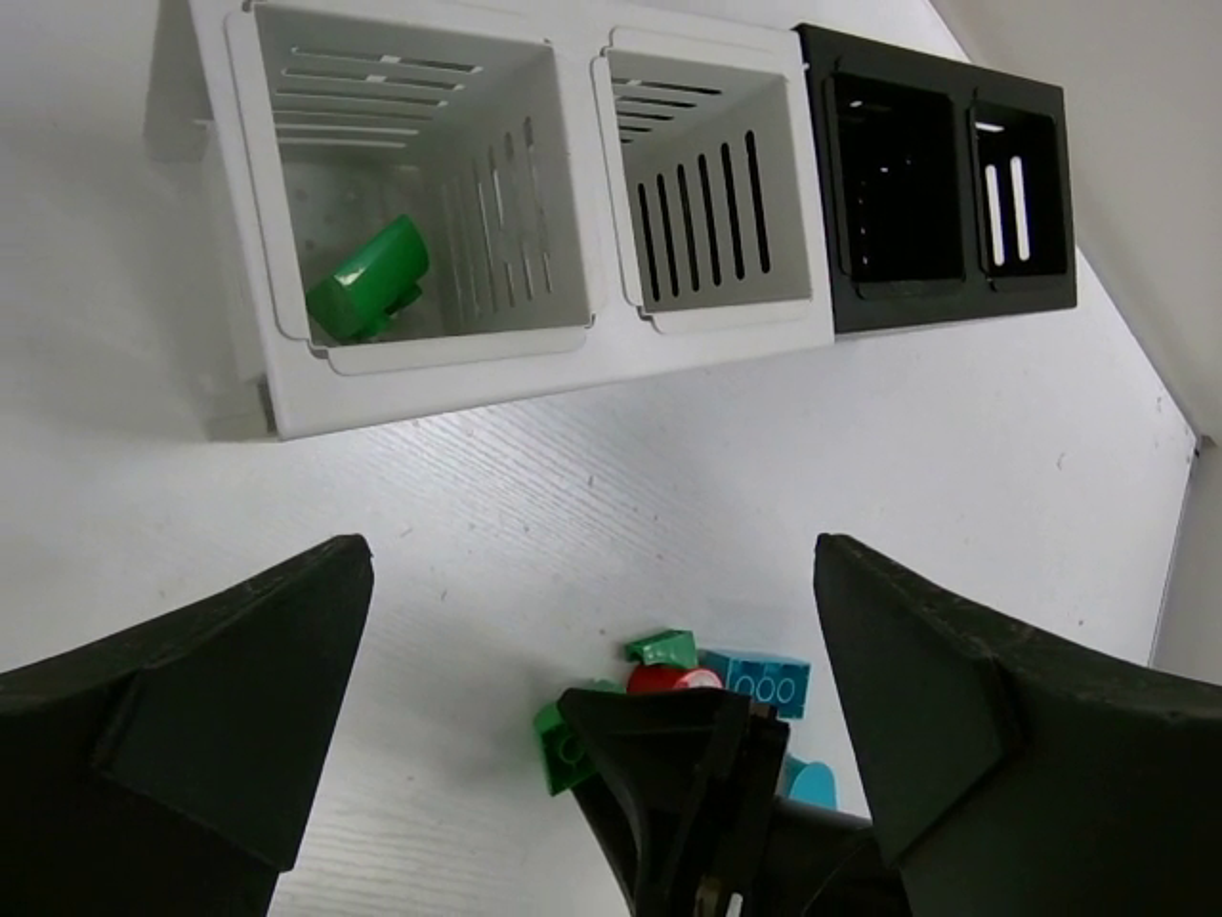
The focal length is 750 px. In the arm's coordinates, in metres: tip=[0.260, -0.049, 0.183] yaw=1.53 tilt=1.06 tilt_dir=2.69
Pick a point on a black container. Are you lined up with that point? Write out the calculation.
Black container: pixel (944, 153)
Spot straight below the gripper: (344, 524)
Error right in the image: about 0.206 m
Error up in the image: about 0.152 m
Image right, in the arm's axes = (cos(yaw), sin(yaw)) = (cos(1.53), sin(1.53)) = (0.041, 0.999)
Image up, in the arm's axes = (-sin(yaw), cos(yaw)) = (-0.999, 0.041)
Move = error right * image right + error up * image up = 0.206 * (0.041, 0.999) + 0.152 * (-0.999, 0.041) = (-0.143, 0.212) m
Goal = tip + move = (0.260, -0.049) + (-0.143, 0.212) = (0.117, 0.163) m
Length of the move = sqrt((-0.143)^2 + 0.212^2) = 0.256 m
Lined up (within 0.02 m)? 0.256 >= 0.02, so no
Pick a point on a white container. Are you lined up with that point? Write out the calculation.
White container: pixel (333, 119)
Spot straight below the gripper: (344, 524)
Error right in the image: about -0.024 m
Error up in the image: about 0.125 m
Image right, in the arm's axes = (cos(yaw), sin(yaw)) = (cos(1.53), sin(1.53)) = (0.041, 0.999)
Image up, in the arm's axes = (-sin(yaw), cos(yaw)) = (-0.999, 0.041)
Move = error right * image right + error up * image up = -0.024 * (0.041, 0.999) + 0.125 * (-0.999, 0.041) = (-0.126, -0.019) m
Goal = tip + move = (0.260, -0.049) + (-0.126, -0.019) = (0.134, -0.068) m
Length of the move = sqrt((-0.126)^2 + (-0.019)^2) = 0.127 m
Lined up (within 0.02 m)? 0.127 >= 0.02, so no
